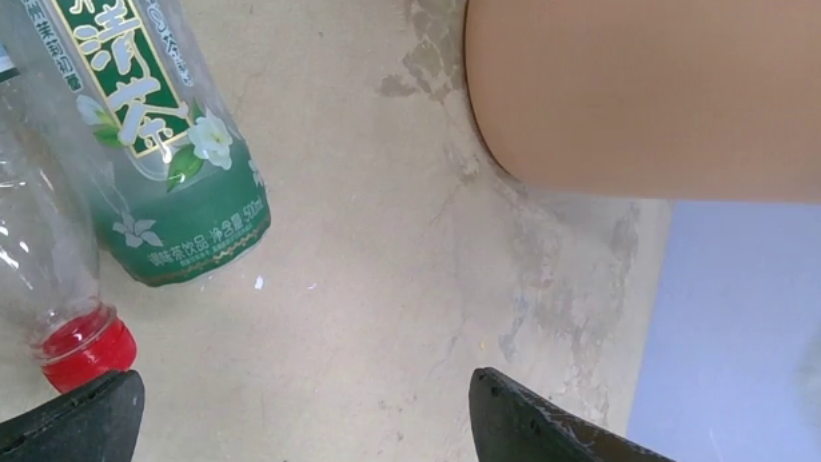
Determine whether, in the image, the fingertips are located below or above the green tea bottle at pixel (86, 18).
below

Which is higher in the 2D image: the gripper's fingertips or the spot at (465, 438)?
the gripper's fingertips

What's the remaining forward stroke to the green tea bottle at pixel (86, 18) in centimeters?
9.2

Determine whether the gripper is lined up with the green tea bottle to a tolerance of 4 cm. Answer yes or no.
no

